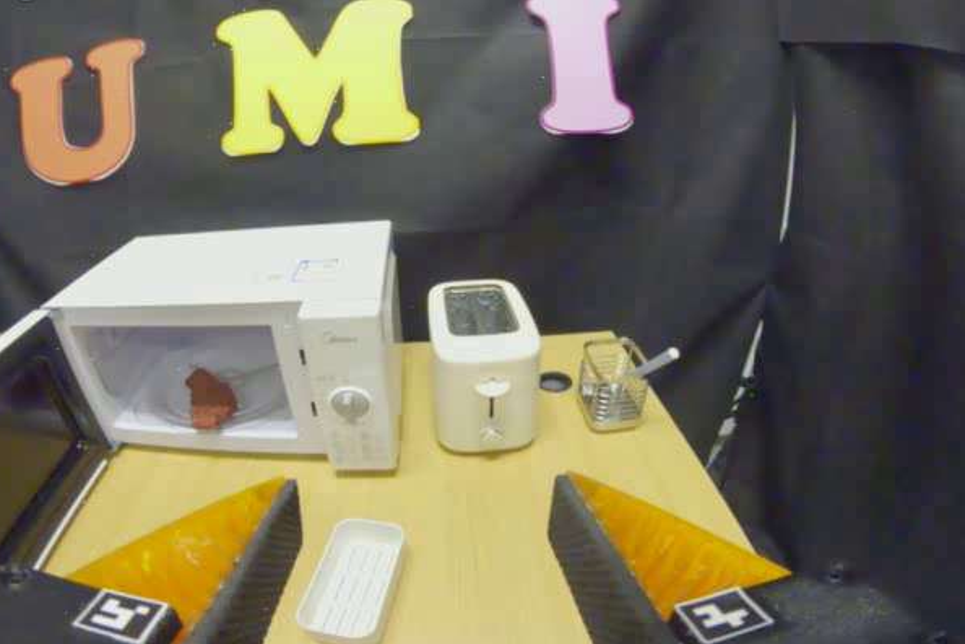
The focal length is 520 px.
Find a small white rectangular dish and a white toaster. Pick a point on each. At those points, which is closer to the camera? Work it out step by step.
Small white rectangular dish: at (340, 615), depth ≈ 37.0 cm
White toaster: at (484, 334), depth ≈ 59.2 cm
Comparison: 37.0 < 59.2
Answer: small white rectangular dish
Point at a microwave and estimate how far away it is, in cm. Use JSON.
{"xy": [216, 347], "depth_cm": 78.7}
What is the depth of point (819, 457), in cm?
71.7
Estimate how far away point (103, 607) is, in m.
0.061
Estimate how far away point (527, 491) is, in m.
0.523
